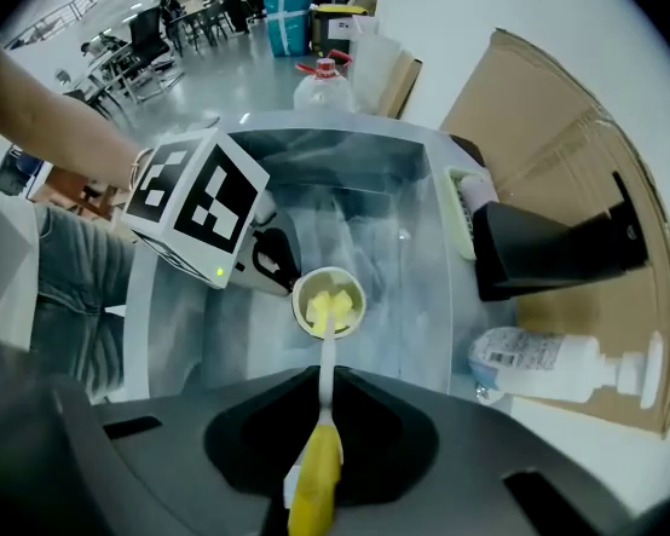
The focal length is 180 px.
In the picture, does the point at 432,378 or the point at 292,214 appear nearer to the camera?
the point at 432,378

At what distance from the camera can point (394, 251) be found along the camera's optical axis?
332 millimetres

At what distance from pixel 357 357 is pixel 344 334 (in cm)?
8.9

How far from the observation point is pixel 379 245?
0.332 m

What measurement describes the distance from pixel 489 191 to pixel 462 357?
0.657 ft

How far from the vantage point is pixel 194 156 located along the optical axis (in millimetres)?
71

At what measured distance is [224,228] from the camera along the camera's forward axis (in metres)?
0.105

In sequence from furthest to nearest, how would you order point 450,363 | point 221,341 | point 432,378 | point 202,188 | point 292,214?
point 292,214 → point 221,341 → point 432,378 → point 450,363 → point 202,188

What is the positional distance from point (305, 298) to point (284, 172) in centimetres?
23.6

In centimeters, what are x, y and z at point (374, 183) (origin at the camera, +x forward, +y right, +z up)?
(33.3, 7.7, 16.5)

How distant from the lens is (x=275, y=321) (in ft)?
0.908

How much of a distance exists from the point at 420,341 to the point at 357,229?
0.714 feet

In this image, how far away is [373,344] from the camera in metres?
0.287

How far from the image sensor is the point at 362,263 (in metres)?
0.320

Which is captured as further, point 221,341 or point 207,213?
point 221,341

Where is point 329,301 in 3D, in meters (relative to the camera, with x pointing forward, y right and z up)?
(0.204, -0.006, -0.039)

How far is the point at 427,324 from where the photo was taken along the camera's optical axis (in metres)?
0.219
